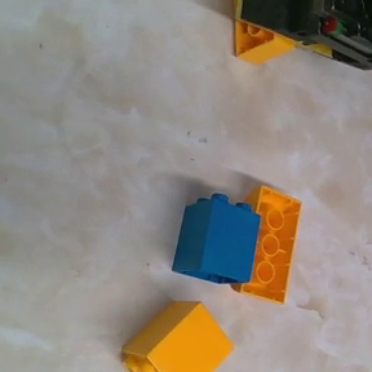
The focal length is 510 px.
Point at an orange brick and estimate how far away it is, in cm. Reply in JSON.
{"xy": [271, 242], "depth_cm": 29.8}
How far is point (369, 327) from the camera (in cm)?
36.5
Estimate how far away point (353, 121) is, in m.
0.379
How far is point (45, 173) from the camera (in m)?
0.248
